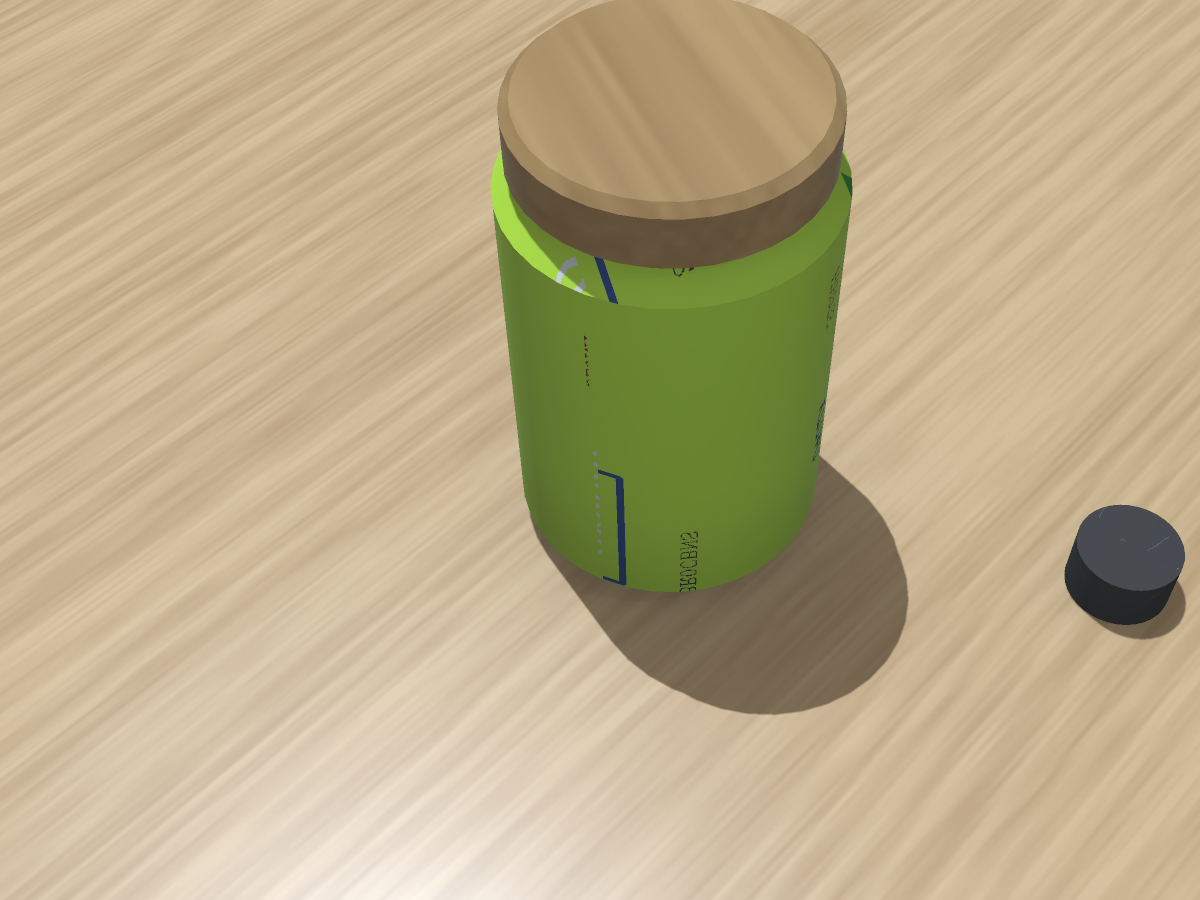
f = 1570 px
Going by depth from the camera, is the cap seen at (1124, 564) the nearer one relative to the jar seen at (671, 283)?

No

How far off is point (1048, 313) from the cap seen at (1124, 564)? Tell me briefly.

That's roughly 8.6 centimetres.

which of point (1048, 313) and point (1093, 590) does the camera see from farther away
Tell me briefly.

It would be point (1048, 313).

